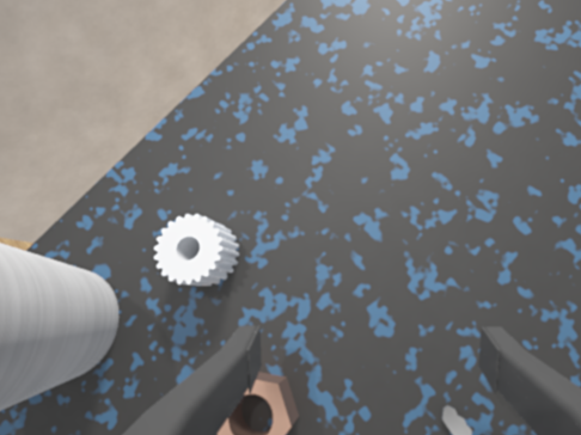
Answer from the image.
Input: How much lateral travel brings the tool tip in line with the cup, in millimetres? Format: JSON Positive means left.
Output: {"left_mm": 127}
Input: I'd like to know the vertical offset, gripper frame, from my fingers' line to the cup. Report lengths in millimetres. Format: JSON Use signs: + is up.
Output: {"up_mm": 18}
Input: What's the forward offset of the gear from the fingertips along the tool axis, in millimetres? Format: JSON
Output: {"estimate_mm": 42}
